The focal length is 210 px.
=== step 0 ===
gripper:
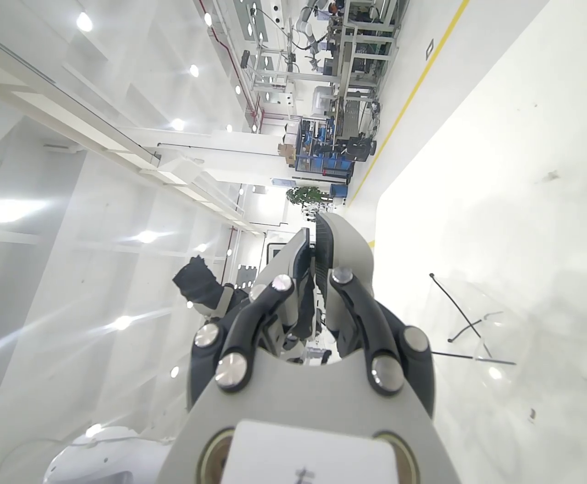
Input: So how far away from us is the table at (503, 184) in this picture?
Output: roughly 0.23m
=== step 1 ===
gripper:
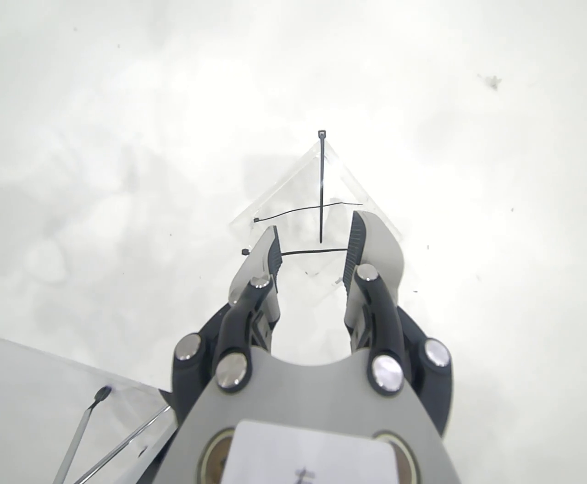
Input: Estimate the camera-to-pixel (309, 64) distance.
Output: roughly 0.16m
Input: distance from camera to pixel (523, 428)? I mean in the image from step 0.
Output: roughly 0.17m
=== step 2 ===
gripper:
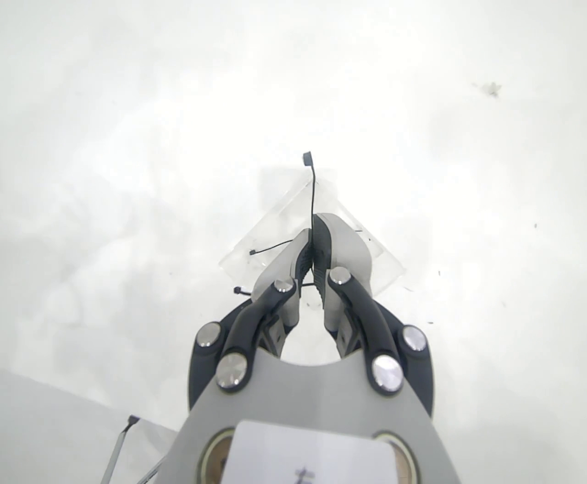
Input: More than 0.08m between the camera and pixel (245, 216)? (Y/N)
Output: Y
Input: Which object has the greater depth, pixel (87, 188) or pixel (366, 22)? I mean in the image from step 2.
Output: pixel (87, 188)
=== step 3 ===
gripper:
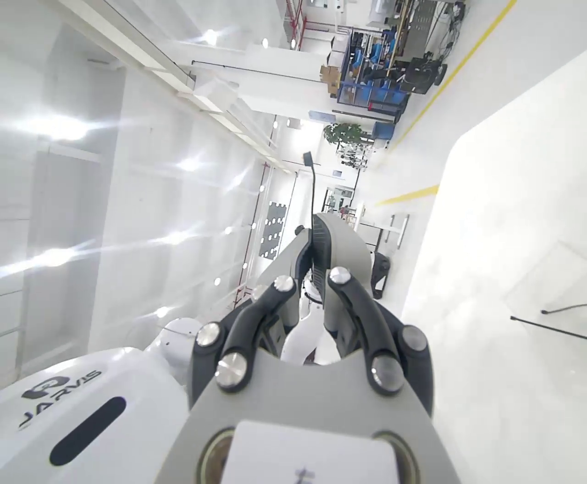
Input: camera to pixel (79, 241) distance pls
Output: roughly 3.46m
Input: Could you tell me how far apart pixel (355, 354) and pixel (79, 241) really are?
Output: roughly 5.20m
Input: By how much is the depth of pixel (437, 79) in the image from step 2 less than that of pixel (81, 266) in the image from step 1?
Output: 0.05m
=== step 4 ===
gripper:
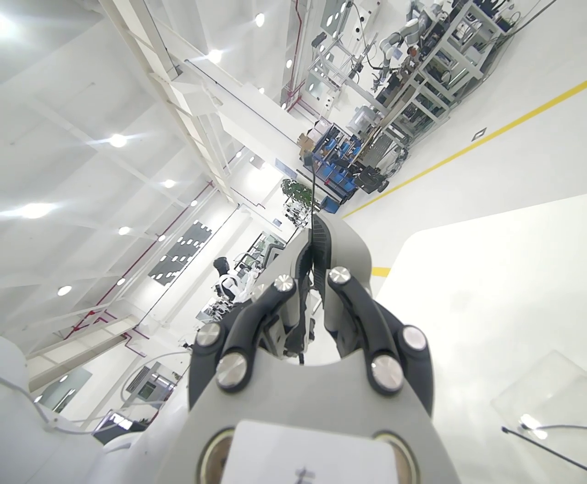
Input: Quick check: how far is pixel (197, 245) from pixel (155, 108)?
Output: roughly 3.98m
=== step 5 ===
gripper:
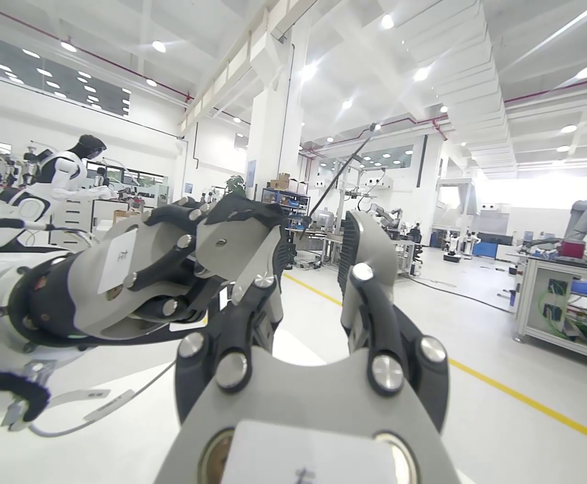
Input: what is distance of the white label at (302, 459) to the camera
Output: roughly 0.04m
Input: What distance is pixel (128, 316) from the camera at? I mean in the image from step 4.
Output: roughly 6.18m
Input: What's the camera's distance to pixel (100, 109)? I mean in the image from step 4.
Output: roughly 3.70m
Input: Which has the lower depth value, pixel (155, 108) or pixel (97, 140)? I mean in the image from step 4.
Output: pixel (97, 140)
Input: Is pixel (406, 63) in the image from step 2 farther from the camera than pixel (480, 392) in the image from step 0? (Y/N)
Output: N
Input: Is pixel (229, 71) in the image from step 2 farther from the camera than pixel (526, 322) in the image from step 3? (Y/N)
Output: N
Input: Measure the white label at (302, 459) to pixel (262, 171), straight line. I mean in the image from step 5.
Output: roughly 5.13m
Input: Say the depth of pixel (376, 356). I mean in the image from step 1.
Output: roughly 0.06m
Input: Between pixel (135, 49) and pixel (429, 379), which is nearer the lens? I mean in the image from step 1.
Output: pixel (429, 379)
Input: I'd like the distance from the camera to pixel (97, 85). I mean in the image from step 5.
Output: roughly 5.53m
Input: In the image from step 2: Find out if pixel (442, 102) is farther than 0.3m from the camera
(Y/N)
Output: N
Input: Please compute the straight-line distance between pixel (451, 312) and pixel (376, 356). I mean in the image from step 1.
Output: roughly 0.20m
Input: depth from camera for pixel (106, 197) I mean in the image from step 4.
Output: roughly 4.44m
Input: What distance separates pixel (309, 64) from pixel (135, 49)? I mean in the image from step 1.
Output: roughly 0.14m
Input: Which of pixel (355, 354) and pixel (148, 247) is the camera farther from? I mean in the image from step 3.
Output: pixel (148, 247)
